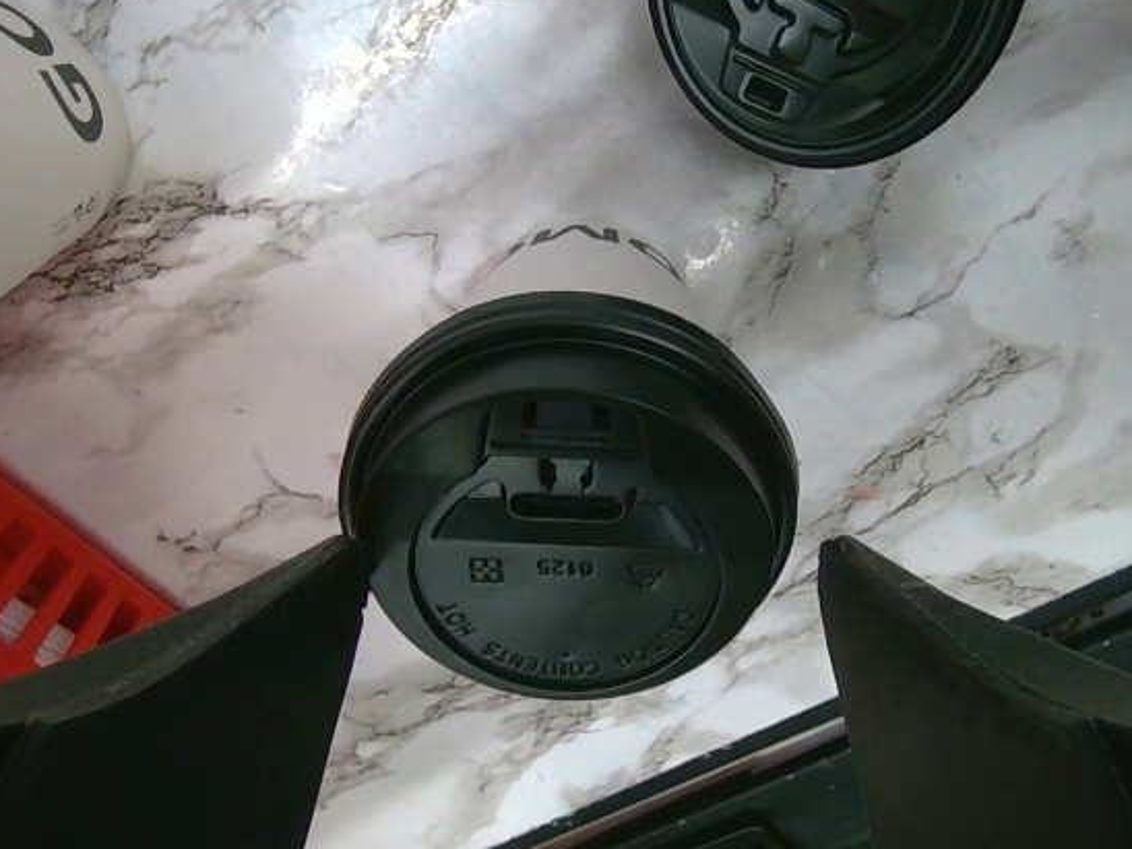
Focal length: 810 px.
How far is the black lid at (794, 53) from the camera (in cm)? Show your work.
Actual size ≈ 8.3 cm
Endpoints: (664, 53), (1000, 53)
Apparent size = 1000 − 664 = 336 px
Depth = focal length × actual size / apparent size = 810 × 8.3 / 336 = 20.0 cm
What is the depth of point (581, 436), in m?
0.133
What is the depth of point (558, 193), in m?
0.235
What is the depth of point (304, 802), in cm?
11.9
